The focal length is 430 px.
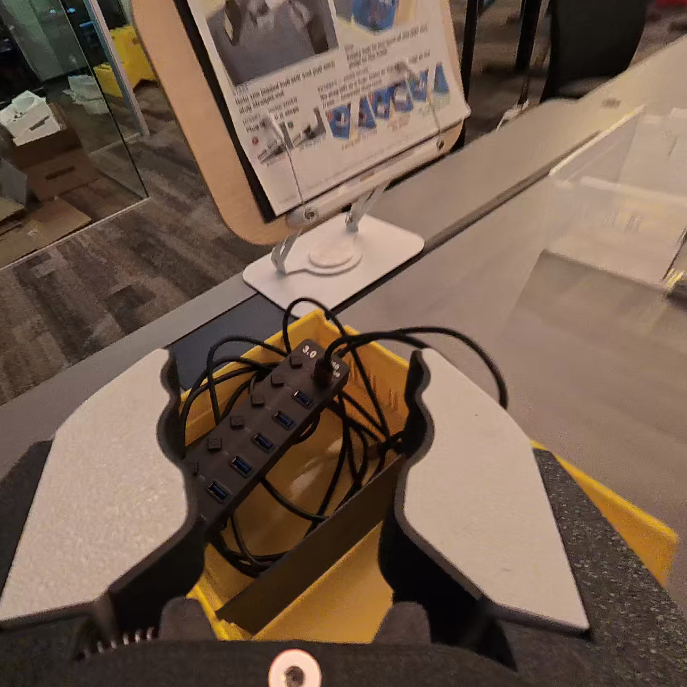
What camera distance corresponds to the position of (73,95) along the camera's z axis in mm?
4355

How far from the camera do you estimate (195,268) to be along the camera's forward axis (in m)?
1.993

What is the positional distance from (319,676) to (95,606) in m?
0.033

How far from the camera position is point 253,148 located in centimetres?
40.4

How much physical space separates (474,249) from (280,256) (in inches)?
10.24

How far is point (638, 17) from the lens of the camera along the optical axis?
151.2 centimetres

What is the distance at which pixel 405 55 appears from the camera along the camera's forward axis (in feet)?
1.604

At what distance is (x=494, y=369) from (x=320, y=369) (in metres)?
0.125

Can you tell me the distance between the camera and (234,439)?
28.7cm

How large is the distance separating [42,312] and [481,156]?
1.979m

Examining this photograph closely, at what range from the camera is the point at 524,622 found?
0.195 ft

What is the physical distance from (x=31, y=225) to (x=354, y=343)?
3.065 meters

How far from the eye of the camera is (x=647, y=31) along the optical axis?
11.890 feet

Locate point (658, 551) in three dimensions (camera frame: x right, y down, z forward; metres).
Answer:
(0.161, 0.109, 0.233)

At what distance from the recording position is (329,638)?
0.281 m

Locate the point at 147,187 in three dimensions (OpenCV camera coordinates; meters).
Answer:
(-1.309, -1.011, 2.775)

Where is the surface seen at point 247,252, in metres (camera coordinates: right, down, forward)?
(-0.479, -0.424, 2.041)
